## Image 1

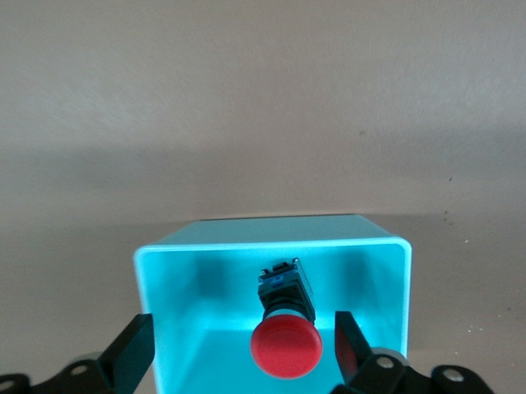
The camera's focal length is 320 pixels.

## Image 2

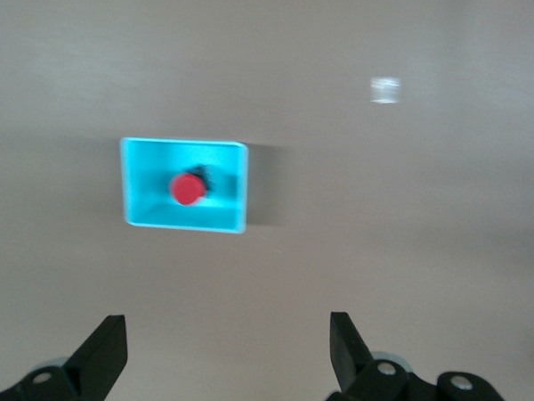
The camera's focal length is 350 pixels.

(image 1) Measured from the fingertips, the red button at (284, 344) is 0.9 inches away.
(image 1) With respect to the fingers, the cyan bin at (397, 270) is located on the right.
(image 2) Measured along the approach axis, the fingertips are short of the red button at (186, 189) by 9.5 inches.
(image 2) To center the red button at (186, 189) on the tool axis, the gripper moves 2.6 inches left and 1.7 inches up.
